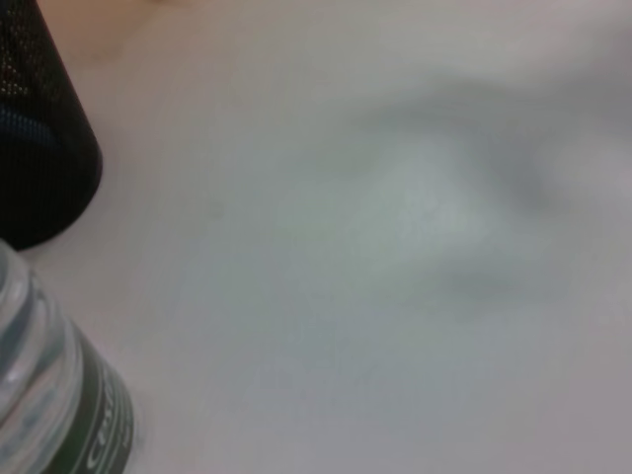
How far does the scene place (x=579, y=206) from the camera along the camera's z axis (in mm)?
266

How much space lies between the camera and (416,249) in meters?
0.253

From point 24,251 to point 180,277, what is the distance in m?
0.065

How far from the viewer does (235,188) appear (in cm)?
26.6

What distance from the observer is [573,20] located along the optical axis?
32.7cm

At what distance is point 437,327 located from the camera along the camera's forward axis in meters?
0.236

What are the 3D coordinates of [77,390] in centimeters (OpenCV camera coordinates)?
(-5.3, 3.4, 13.8)

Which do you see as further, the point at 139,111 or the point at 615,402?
the point at 139,111

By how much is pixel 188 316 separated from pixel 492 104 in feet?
0.582

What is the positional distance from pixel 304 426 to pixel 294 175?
4.35 inches

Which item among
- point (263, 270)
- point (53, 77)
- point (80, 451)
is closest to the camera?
point (80, 451)

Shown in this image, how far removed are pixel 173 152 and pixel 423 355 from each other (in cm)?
14.2

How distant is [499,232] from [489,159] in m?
0.039

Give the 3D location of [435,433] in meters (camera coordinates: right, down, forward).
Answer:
(0.045, 0.069, 0.216)

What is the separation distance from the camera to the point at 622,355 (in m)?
0.233

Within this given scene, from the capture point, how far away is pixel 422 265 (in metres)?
0.250

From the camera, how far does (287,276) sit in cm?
24.5

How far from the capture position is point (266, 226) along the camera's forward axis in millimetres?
257

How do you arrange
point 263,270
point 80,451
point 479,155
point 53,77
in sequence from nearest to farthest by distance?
point 80,451, point 53,77, point 263,270, point 479,155

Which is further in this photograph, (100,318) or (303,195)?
(303,195)

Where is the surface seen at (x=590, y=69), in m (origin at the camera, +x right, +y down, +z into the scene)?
(0.143, -0.086, 0.308)

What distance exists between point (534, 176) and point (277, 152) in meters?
0.117

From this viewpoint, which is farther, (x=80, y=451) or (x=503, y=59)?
(x=503, y=59)
